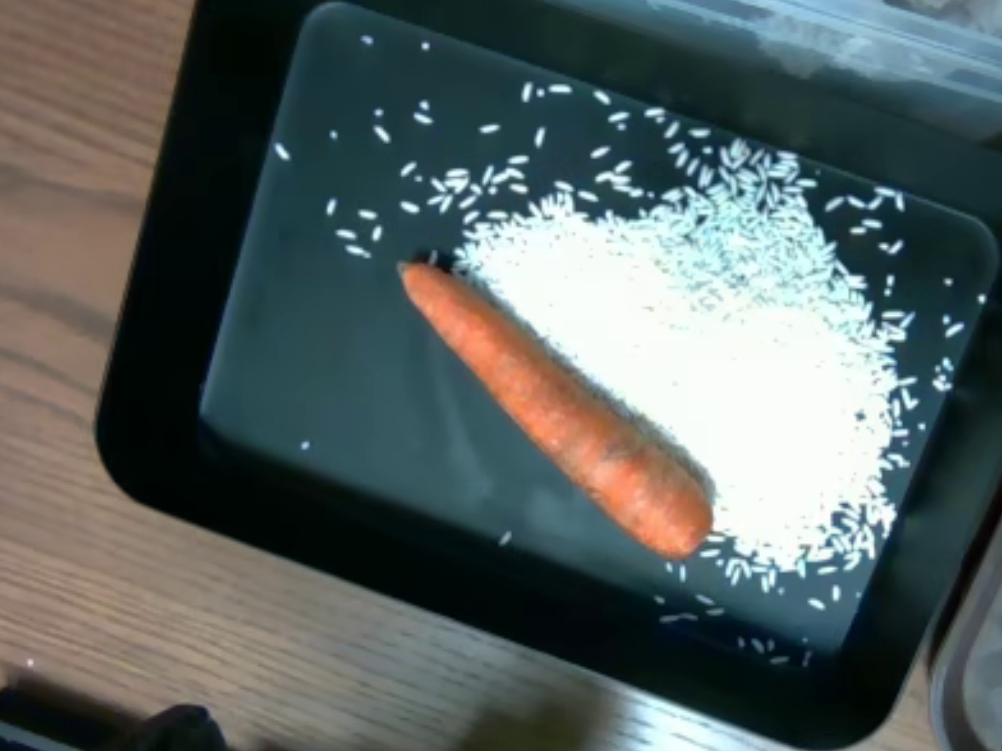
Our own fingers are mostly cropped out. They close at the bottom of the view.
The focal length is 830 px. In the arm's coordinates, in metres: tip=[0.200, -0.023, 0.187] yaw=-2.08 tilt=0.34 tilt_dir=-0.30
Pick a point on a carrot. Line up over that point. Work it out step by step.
Carrot: at (637, 481)
Going straight down, the gripper lands at: (648, 492)
Error right in the image ≈ -0.004 m
Error up in the image ≈ 0.003 m
Image right, in the arm's axes = (cos(yaw), sin(yaw)) = (cos(-2.08), sin(-2.08)) = (-0.487, -0.873)
Image up, in the arm's axes = (-sin(yaw), cos(yaw)) = (0.873, -0.487)
Move = error right * image right + error up * image up = -0.004 * (-0.487, -0.873) + 0.003 * (0.873, -0.487) = (0.005, 0.002) m
Goal = tip + move = (0.200, -0.023) + (0.005, 0.002) = (0.205, -0.021) m
Length of the move = sqrt(0.005^2 + 0.002^2) = 0.005 m
Lined up before moving (within 0.02 m)? 0.005 < 0.02, so yes
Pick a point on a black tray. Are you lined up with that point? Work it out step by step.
Black tray: at (274, 499)
Going straight down, the gripper lands at: (648, 492)
Error right in the image ≈ -0.138 m
Error up in the image ≈ -0.009 m
Image right, in the arm's axes = (cos(yaw), sin(yaw)) = (cos(-2.08), sin(-2.08)) = (-0.487, -0.873)
Image up, in the arm's axes = (-sin(yaw), cos(yaw)) = (0.873, -0.487)
Move = error right * image right + error up * image up = -0.138 * (-0.487, -0.873) + (-0.009) * (0.873, -0.487) = (0.059, 0.125) m
Goal = tip + move = (0.200, -0.023) + (0.059, 0.125) = (0.259, 0.102) m
Length of the move = sqrt(0.059^2 + 0.125^2) = 0.138 m
Lined up (within 0.02 m)? 0.138 >= 0.02, so no
